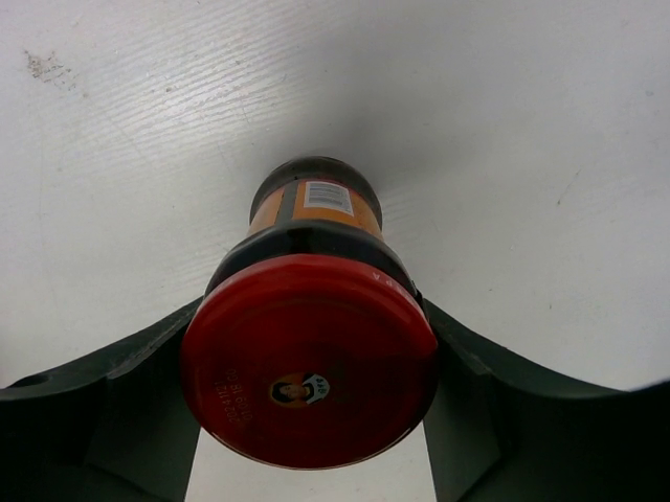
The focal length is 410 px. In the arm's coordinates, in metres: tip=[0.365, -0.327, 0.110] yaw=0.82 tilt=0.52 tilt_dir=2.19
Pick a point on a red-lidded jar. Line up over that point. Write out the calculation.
Red-lidded jar: at (309, 361)
Spot straight below the gripper: (315, 304)
Offset right in the picture ≈ -0.005 m
Offset up in the picture ≈ 0.011 m (measured parallel to the ground, though from here the point appears below the landing spot)
Picture right, in the arm's axes = (cos(yaw), sin(yaw)) = (cos(0.82), sin(0.82)) = (0.682, 0.731)
Picture up, in the arm's axes = (-sin(yaw), cos(yaw)) = (-0.731, 0.682)
Move = offset right * picture right + offset up * picture up = -0.005 * (0.682, 0.731) + 0.011 * (-0.731, 0.682) = (-0.011, 0.004) m
Target = tip + move = (0.365, -0.327) + (-0.011, 0.004) = (0.354, -0.323) m
Distance to move = sqrt((-0.011)^2 + 0.004^2) = 0.012 m
Lined up before moving (within 0.02 m)? 0.012 < 0.02, so yes
